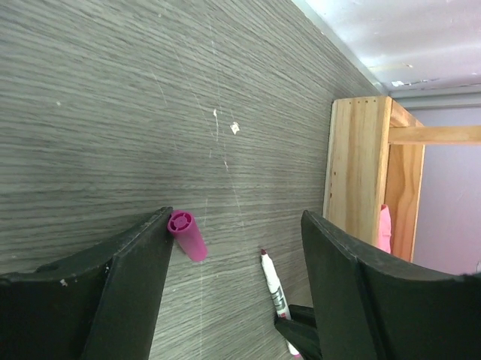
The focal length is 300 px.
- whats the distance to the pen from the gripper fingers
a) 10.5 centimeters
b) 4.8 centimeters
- a
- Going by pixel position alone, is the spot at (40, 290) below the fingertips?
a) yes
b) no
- a
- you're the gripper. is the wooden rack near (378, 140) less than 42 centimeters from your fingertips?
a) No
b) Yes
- b
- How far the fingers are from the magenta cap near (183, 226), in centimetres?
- 2.9 centimeters
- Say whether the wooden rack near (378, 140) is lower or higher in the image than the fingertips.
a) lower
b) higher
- b
